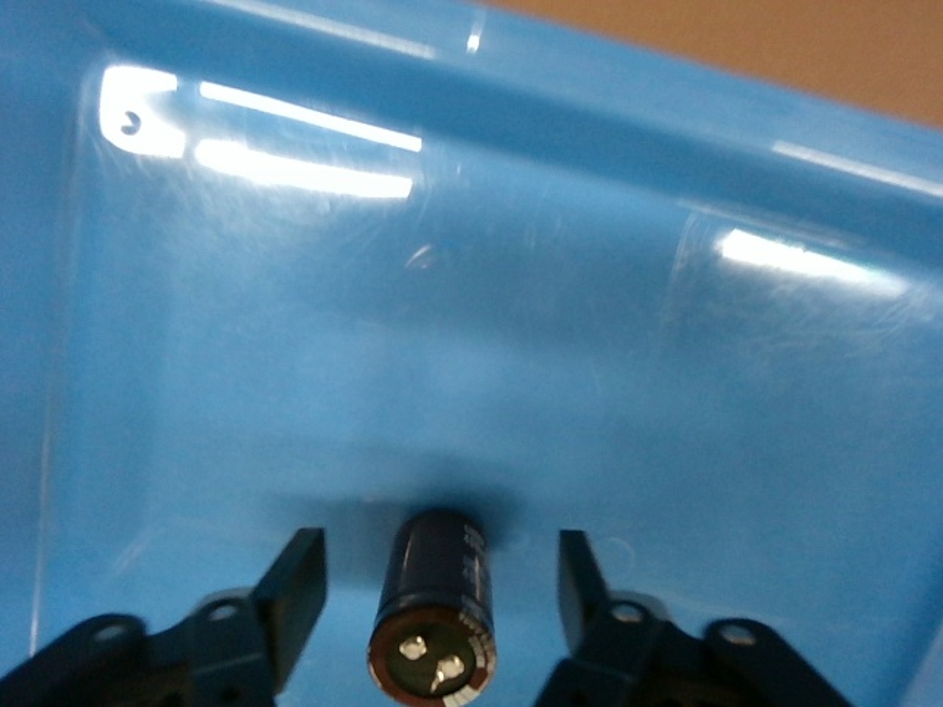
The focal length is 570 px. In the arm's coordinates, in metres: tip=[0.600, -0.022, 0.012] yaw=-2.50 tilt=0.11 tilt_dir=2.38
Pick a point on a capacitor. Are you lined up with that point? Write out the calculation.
Capacitor: pixel (430, 654)
Going straight down, the gripper lands at: (440, 575)
Offset right in the image ≈ -0.001 m
Offset up in the image ≈ 0.001 m
Image right, in the arm's axes = (cos(yaw), sin(yaw)) = (cos(-2.50), sin(-2.50)) = (-0.801, -0.598)
Image up, in the arm's axes = (-sin(yaw), cos(yaw)) = (0.598, -0.801)
Move = offset right × image right + offset up × image up = -0.001 × (-0.801, -0.598) + 0.001 × (0.598, -0.801) = (0.001, 0.000) m
Goal = tip + move = (0.600, -0.022) + (0.001, 0.000) = (0.601, -0.022) m
Distance to move = √(0.001² + 0.000²) = 0.001 m
Lined up (within 0.02 m)? 0.001 < 0.02, so yes
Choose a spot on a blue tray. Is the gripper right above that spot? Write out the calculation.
Blue tray: pixel (351, 265)
Going straight down, the gripper lands at: (440, 575)
Offset right in the image ≈ -0.021 m
Offset up in the image ≈ 0.088 m
Image right, in the arm's axes = (cos(yaw), sin(yaw)) = (cos(-2.50), sin(-2.50)) = (-0.801, -0.598)
Image up, in the arm's axes = (-sin(yaw), cos(yaw)) = (0.598, -0.801)
Move = offset right × image right + offset up × image up = -0.021 × (-0.801, -0.598) + 0.088 × (0.598, -0.801) = (0.069, -0.058) m
Goal = tip + move = (0.600, -0.022) + (0.069, -0.058) = (0.669, -0.080) m
Distance to move = √(0.069² + (-0.058)²) = 0.090 m
Lined up (within 0.02 m)? 0.090 ≥ 0.02, so no
